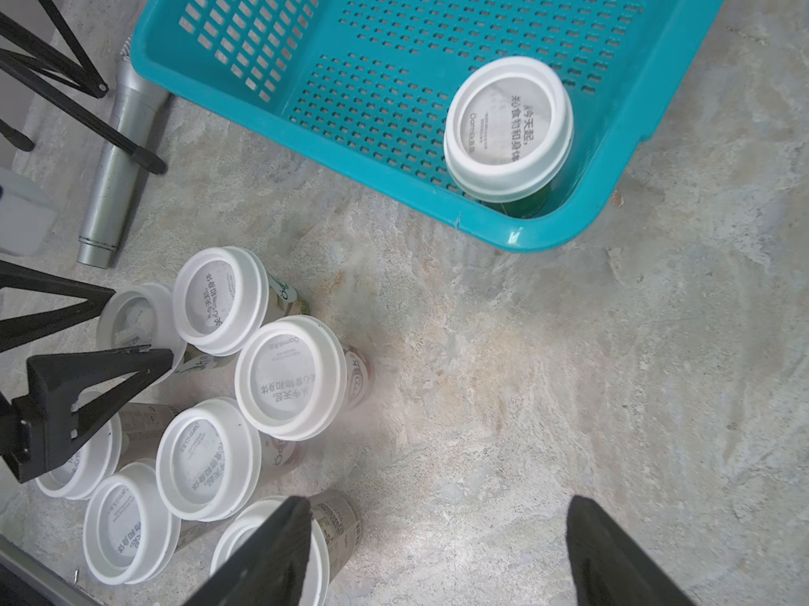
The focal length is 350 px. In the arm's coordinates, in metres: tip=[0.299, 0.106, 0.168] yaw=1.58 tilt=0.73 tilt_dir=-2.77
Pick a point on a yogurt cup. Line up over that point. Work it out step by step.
Yogurt cup: at (229, 297)
Going straight down, the gripper lands at: (509, 438)
Error right in the picture ≈ -0.175 m
Error up in the picture ≈ 0.087 m
Picture right, in the arm's axes = (cos(yaw), sin(yaw)) = (cos(1.58), sin(1.58)) = (-0.009, 1.000)
Picture up, in the arm's axes = (-sin(yaw), cos(yaw)) = (-1.000, -0.009)
Move = error right × picture right + error up × picture up = -0.175 × (-0.009, 1.000) + 0.087 × (-1.000, -0.009) = (-0.085, -0.176) m
New position = tip + move = (0.299, 0.106) + (-0.085, -0.176) = (0.214, -0.070) m
Length of the move = √((-0.085)² + (-0.176)²) = 0.195 m
Lined up already (within 0.02 m)? 0.195 ≥ 0.02, so no
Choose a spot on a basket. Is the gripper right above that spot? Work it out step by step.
Basket: at (336, 65)
Going straight down, the gripper lands at: (509, 438)
Error right in the picture ≈ -0.151 m
Error up in the picture ≈ 0.314 m
Picture right, in the arm's axes = (cos(yaw), sin(yaw)) = (cos(1.58), sin(1.58)) = (-0.009, 1.000)
Picture up, in the arm's axes = (-sin(yaw), cos(yaw)) = (-1.000, -0.009)
Move = error right × picture right + error up × picture up = -0.151 × (-0.009, 1.000) + 0.314 × (-1.000, -0.009) = (-0.313, -0.154) m
New position = tip + move = (0.299, 0.106) + (-0.313, -0.154) = (-0.014, -0.048) m
Length of the move = √((-0.313)² + (-0.154)²) = 0.349 m
Lined up (within 0.02 m)? 0.349 ≥ 0.02, so no
